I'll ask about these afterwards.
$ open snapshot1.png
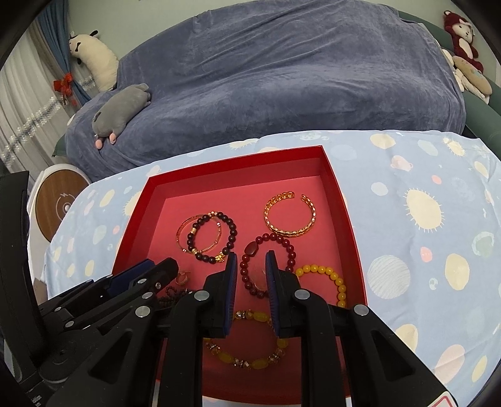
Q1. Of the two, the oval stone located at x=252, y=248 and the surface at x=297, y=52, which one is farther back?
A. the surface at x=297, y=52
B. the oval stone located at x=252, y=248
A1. A. the surface at x=297, y=52

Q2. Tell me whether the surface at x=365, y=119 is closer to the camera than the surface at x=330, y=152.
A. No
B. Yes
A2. A. No

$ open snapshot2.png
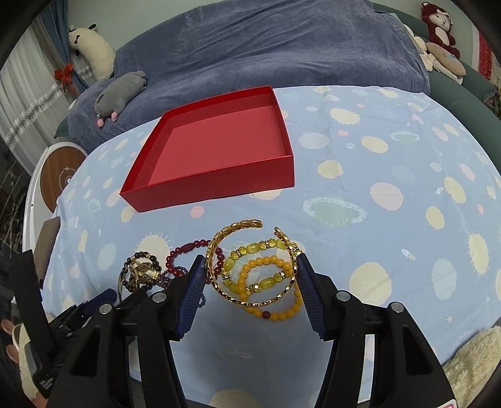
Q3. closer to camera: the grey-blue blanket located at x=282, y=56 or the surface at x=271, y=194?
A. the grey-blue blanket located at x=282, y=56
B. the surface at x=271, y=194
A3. B. the surface at x=271, y=194

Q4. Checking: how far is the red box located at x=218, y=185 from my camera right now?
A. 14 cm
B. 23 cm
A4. B. 23 cm

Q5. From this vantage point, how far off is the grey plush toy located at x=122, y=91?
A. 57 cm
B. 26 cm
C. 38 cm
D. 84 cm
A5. D. 84 cm

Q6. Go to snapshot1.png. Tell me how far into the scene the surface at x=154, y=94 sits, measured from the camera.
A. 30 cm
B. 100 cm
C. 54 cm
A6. B. 100 cm

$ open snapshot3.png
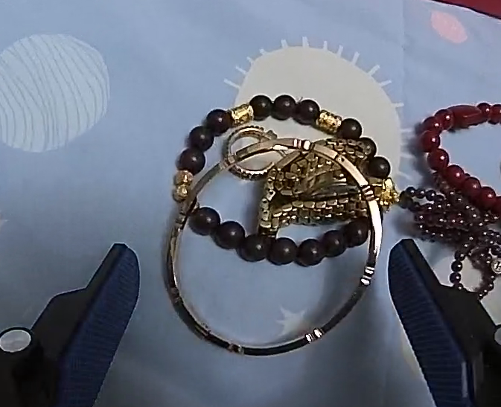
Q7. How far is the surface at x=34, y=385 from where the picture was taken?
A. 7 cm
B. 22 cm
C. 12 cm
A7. A. 7 cm

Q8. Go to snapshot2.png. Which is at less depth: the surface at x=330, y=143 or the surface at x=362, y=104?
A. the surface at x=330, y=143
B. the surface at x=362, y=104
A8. A. the surface at x=330, y=143

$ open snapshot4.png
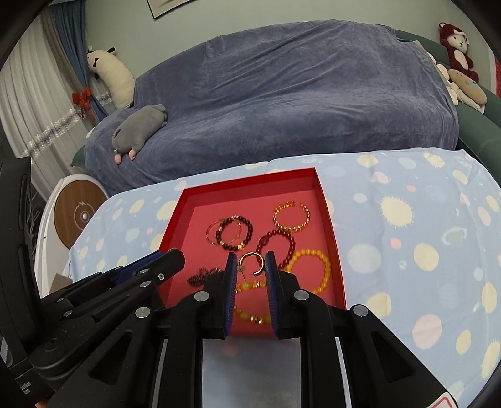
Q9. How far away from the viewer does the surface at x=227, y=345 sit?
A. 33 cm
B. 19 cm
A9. B. 19 cm

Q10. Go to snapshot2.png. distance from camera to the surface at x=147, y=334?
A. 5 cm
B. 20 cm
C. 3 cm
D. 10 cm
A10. A. 5 cm

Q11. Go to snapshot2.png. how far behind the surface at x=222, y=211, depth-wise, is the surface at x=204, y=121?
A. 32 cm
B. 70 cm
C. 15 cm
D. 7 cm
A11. C. 15 cm

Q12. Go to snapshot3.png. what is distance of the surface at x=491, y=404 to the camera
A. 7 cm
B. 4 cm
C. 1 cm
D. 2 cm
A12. A. 7 cm

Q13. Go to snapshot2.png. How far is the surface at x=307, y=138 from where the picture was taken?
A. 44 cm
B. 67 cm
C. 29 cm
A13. C. 29 cm

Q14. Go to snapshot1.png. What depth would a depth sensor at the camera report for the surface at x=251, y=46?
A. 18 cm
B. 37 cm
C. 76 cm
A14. C. 76 cm

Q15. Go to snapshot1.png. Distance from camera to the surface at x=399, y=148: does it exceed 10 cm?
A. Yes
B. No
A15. A. Yes

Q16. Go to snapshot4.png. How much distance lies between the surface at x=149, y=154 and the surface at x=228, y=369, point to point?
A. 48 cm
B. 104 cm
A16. B. 104 cm

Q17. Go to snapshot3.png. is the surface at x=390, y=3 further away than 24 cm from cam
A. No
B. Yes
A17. A. No

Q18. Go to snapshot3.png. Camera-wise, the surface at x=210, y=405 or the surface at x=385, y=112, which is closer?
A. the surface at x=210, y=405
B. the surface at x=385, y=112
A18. A. the surface at x=210, y=405

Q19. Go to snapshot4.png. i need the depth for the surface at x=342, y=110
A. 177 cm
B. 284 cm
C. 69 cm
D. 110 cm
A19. C. 69 cm

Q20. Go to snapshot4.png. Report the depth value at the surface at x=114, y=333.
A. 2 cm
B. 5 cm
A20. B. 5 cm

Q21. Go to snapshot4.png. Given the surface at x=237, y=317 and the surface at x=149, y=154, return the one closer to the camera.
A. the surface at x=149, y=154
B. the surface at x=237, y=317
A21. B. the surface at x=237, y=317

